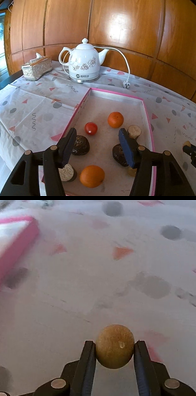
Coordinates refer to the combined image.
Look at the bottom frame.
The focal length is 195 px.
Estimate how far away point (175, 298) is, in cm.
18.4
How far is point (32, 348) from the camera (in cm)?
14.9
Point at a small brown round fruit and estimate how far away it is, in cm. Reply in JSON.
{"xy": [114, 350], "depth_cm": 10.7}
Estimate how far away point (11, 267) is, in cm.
21.4
